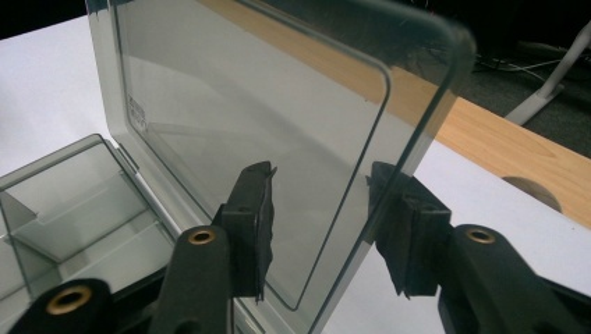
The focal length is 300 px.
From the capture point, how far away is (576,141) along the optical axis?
1.18 m

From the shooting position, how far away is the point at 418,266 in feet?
0.24

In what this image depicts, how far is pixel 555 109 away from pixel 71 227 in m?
1.71

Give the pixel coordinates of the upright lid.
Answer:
[265, 125]

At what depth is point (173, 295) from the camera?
52mm

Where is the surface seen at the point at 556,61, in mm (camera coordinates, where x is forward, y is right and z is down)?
(1466, 1275, -512)

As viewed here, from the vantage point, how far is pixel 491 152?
0.27 m

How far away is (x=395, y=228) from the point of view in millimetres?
82

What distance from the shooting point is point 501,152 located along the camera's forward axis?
0.27 meters

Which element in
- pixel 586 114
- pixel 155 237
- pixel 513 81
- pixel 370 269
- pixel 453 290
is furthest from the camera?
pixel 513 81

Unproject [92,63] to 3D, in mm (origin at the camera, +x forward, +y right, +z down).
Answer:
(351, -237, -121)

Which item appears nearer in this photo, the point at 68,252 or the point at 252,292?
the point at 252,292

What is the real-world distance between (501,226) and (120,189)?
10.02 inches

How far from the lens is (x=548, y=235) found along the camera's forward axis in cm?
20.1

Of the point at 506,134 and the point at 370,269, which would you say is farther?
the point at 506,134

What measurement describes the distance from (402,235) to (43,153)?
0.31 m

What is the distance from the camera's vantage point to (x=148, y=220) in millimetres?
213

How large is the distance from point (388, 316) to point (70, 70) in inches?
15.89
